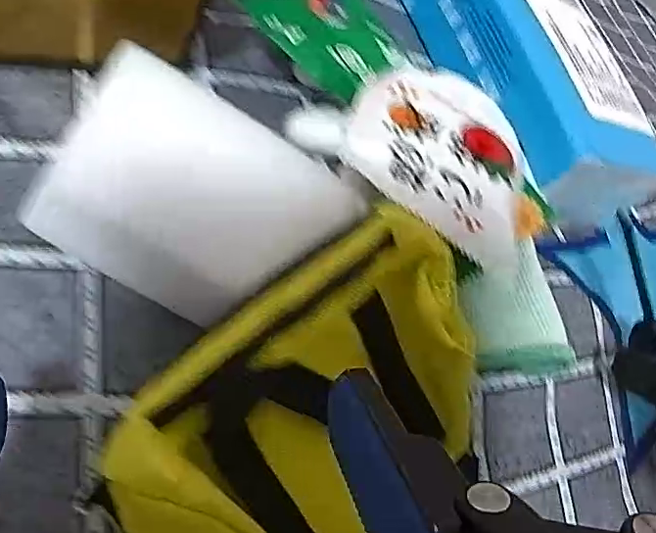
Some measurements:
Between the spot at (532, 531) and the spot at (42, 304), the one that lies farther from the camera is the spot at (42, 304).
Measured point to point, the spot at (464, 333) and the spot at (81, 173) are 10 cm apart.
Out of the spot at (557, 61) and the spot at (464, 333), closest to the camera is the spot at (464, 333).
